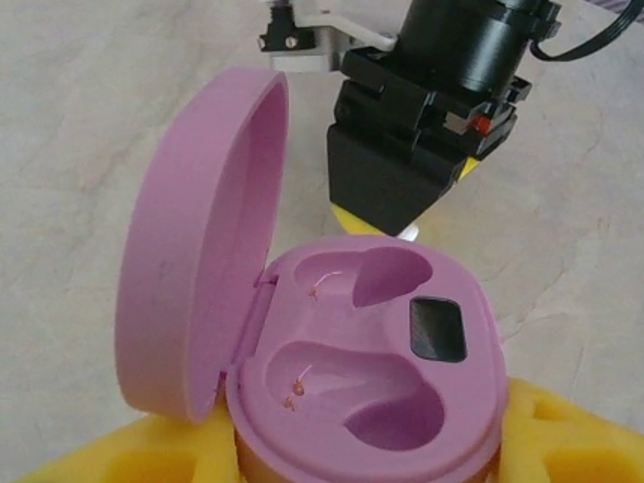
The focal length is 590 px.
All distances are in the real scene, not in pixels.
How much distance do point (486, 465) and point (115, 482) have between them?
0.04m

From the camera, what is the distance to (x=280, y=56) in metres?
0.29

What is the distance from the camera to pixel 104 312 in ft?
0.92

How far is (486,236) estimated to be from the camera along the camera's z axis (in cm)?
34.3

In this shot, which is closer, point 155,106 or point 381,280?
point 381,280

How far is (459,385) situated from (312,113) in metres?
0.33

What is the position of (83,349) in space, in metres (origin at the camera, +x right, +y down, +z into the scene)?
(-0.103, 0.047, 0.268)

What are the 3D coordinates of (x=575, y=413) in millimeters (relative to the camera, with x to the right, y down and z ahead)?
(33, 22, 77)

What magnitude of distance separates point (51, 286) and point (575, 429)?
26.5 cm

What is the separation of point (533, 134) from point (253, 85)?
371 millimetres

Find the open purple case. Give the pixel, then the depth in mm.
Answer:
[360, 400], 83 mm

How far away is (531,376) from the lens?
290 millimetres

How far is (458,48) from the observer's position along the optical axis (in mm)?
240

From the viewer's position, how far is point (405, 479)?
68 mm

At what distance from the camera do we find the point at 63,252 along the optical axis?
0.973 feet

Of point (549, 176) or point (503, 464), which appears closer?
point (503, 464)

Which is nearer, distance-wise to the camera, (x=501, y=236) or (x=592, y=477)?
(x=592, y=477)

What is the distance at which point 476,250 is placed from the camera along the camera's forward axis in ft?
1.10
